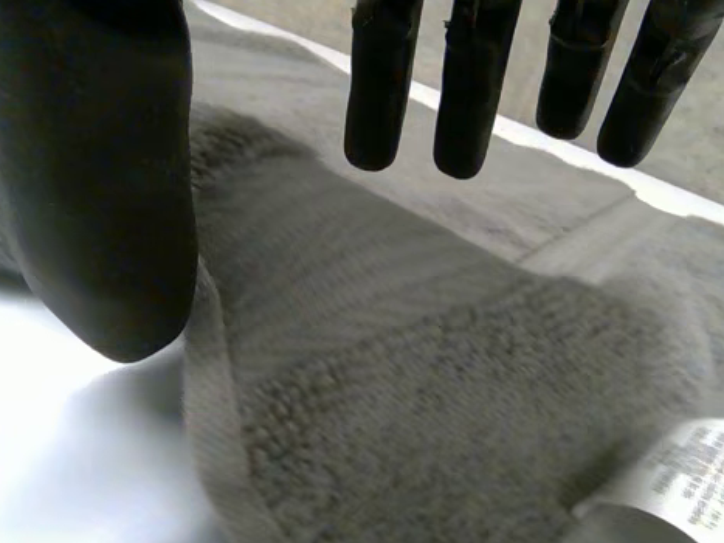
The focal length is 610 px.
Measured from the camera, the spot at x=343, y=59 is 76.2 centimetres away.
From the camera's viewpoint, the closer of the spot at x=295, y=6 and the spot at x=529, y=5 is the spot at x=529, y=5.
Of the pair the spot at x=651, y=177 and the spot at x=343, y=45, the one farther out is the spot at x=343, y=45.
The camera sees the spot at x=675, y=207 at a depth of 53.9 centimetres.
